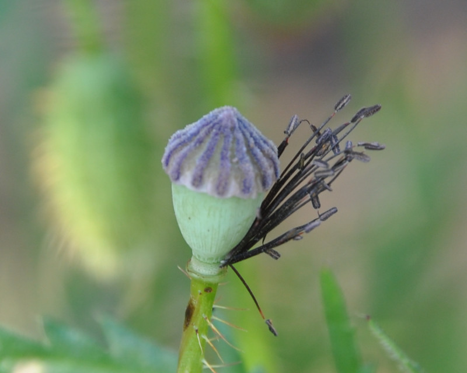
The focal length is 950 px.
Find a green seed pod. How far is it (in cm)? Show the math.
Position in the image: (218, 182)
Edges: (204, 273), (230, 106)
Apparent span = sqrt((230 - 204)^2 + (273 - 106)^2) = 169 px
Actual span: about 1.5 cm
Depth = focal length * actual span / apparent span = 950 * 1.5 / 169 = 8.4 cm
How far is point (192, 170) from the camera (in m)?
0.080
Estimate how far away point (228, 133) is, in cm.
8.2
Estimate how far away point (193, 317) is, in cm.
8.5
